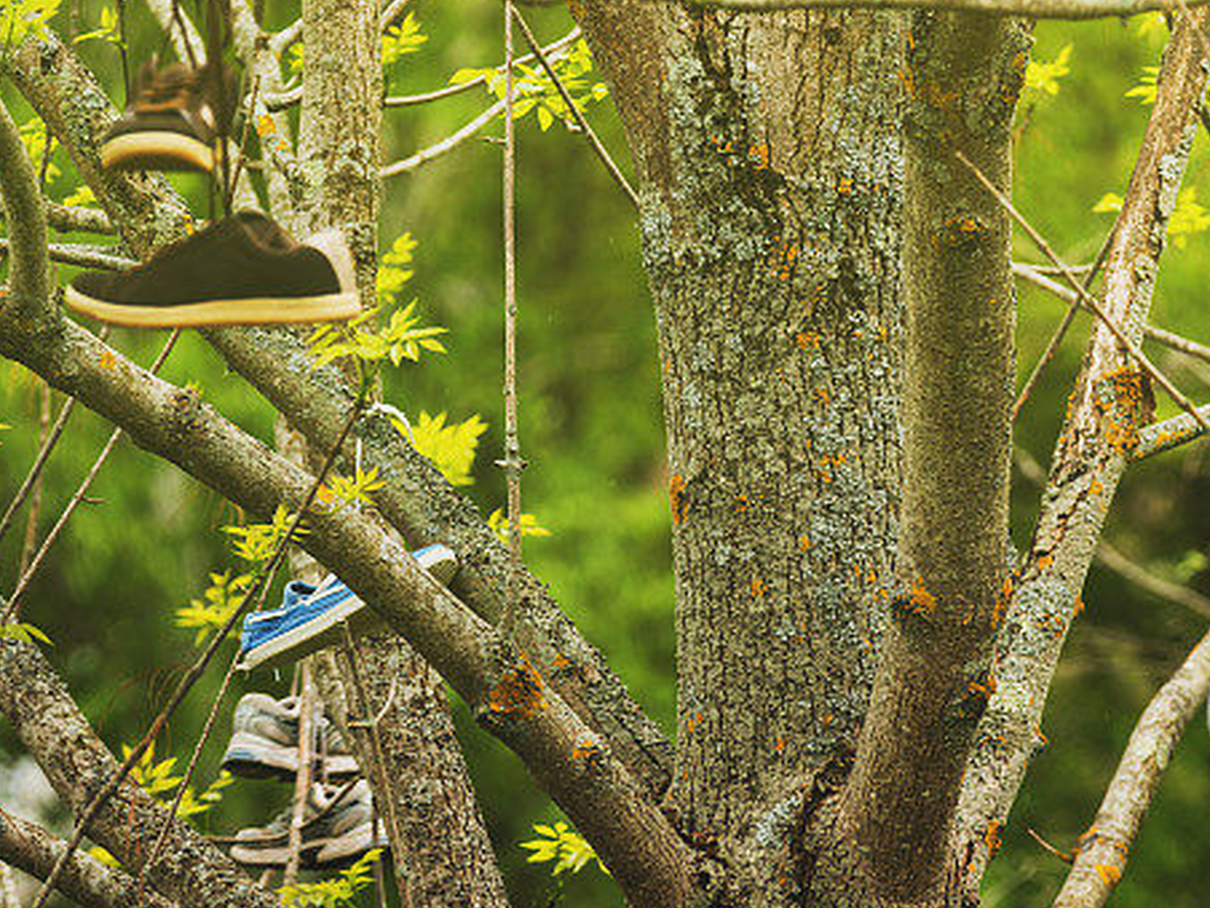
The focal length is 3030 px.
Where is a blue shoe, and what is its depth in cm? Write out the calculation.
Position in the image: (319, 614)
Opposite edges: (239, 649), (453, 553)
Size in the image = √((453 - 239)² + (649 - 553)²) = 235 px
True size ≈ 28.1 cm
Distance = focal length × true size / size in the image = 3030 × 28.1 / 235 = 362.3 cm
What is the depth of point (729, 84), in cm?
347.6
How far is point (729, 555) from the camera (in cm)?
358.2
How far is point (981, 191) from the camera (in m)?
2.958
